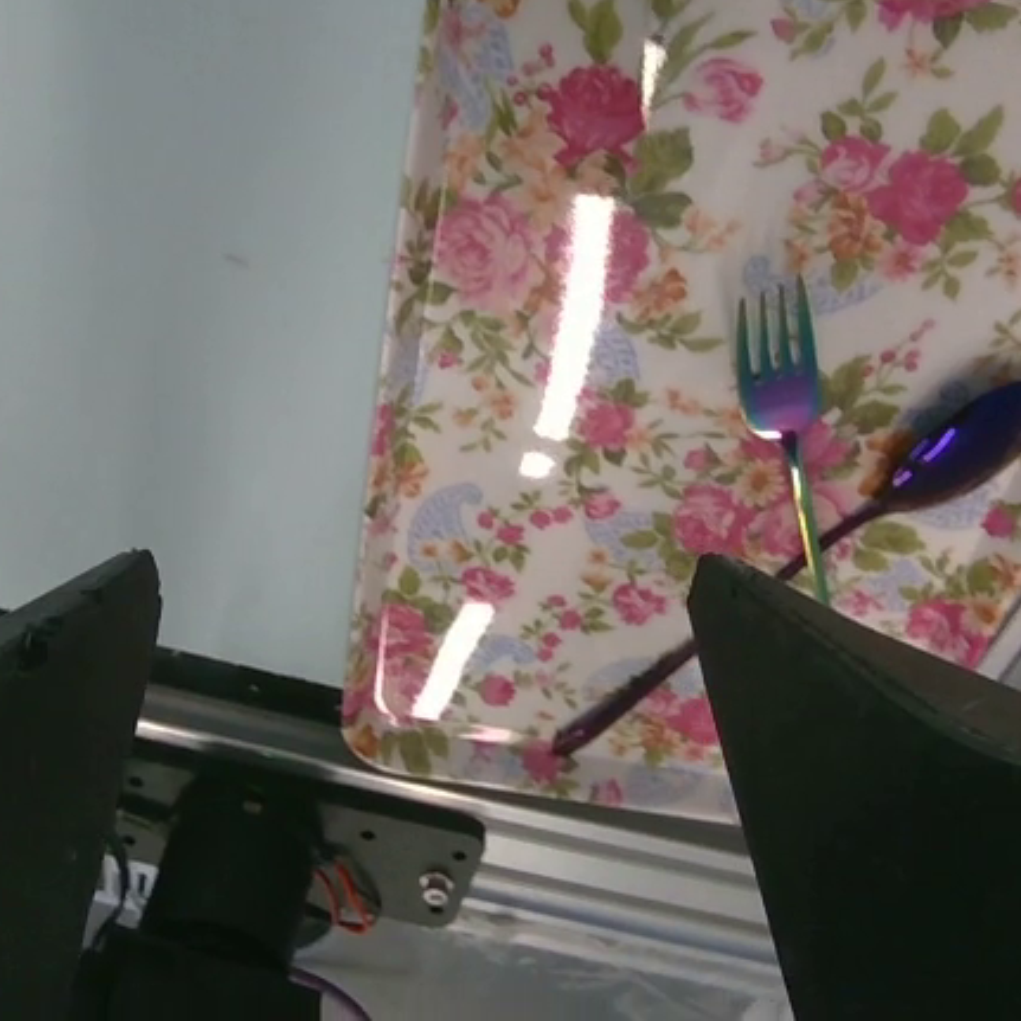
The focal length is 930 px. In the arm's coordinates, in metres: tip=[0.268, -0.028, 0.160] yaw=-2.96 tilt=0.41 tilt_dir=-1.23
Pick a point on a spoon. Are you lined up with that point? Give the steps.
Spoon: at (991, 429)
Spot straight below the gripper: (460, 292)
Error right in the picture ≈ 0.159 m
Error up in the picture ≈ -0.036 m
Picture right, in the arm's axes = (cos(yaw), sin(yaw)) = (cos(-2.96), sin(-2.96)) = (-0.984, -0.181)
Picture up, in the arm's axes = (-sin(yaw), cos(yaw)) = (0.181, -0.984)
Move = error right * picture right + error up * picture up = 0.159 * (-0.984, -0.181) + (-0.036) * (0.181, -0.984) = (-0.163, 0.007) m
New position = tip + move = (0.268, -0.028) + (-0.163, 0.007) = (0.105, -0.021) m
Length of the move = sqrt((-0.163)^2 + 0.007^2) = 0.163 m
Lined up (within 0.02 m)? 0.163 >= 0.02, so no
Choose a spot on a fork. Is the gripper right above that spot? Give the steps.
Fork: at (780, 387)
Spot straight below the gripper: (460, 292)
Error right in the picture ≈ 0.096 m
Error up in the picture ≈ -0.026 m
Picture right, in the arm's axes = (cos(yaw), sin(yaw)) = (cos(-2.96), sin(-2.96)) = (-0.984, -0.181)
Picture up, in the arm's axes = (-sin(yaw), cos(yaw)) = (0.181, -0.984)
Move = error right * picture right + error up * picture up = 0.096 * (-0.984, -0.181) + (-0.026) * (0.181, -0.984) = (-0.099, 0.008) m
New position = tip + move = (0.268, -0.028) + (-0.099, 0.008) = (0.169, -0.020) m
Length of the move = sqrt((-0.099)^2 + 0.008^2) = 0.099 m
Lined up (within 0.02 m)? 0.099 >= 0.02, so no
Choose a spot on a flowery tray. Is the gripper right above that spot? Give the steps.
Flowery tray: at (669, 119)
Spot straight below the gripper: (460, 292)
Error right in the picture ≈ 0.055 m
Error up in the picture ≈ 0.050 m
Picture right, in the arm's axes = (cos(yaw), sin(yaw)) = (cos(-2.96), sin(-2.96)) = (-0.984, -0.181)
Picture up, in the arm's axes = (-sin(yaw), cos(yaw)) = (0.181, -0.984)
Move = error right * picture right + error up * picture up = 0.055 * (-0.984, -0.181) + 0.050 * (0.181, -0.984) = (-0.045, -0.059) m
New position = tip + move = (0.268, -0.028) + (-0.045, -0.059) = (0.223, -0.087) m
Length of the move = sqrt((-0.045)^2 + (-0.059)^2) = 0.074 m
Lined up (within 0.02 m)? 0.074 >= 0.02, so no
